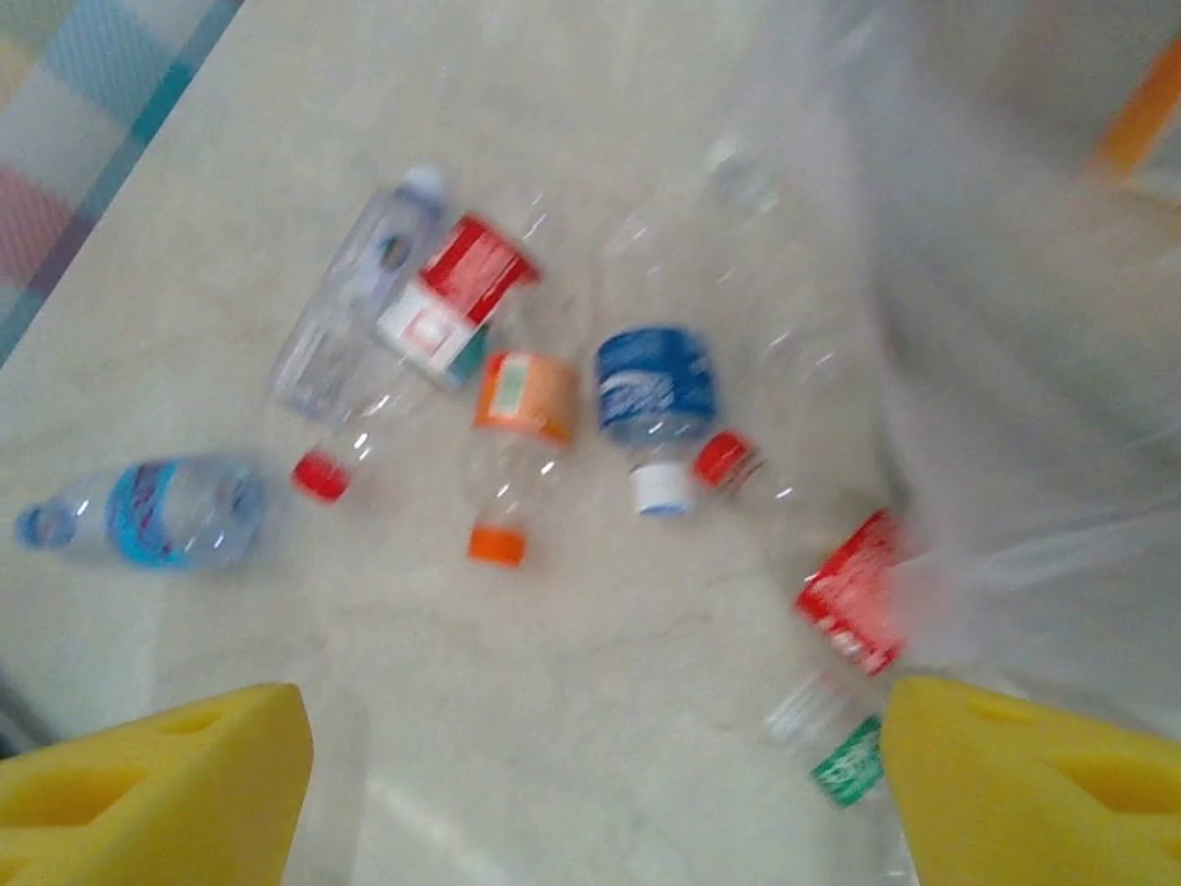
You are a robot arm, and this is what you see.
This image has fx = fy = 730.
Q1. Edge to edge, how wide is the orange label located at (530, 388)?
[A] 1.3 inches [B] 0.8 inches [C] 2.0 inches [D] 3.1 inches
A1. [C] 2.0 inches

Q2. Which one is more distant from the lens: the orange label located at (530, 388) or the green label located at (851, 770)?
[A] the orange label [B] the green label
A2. [A] the orange label

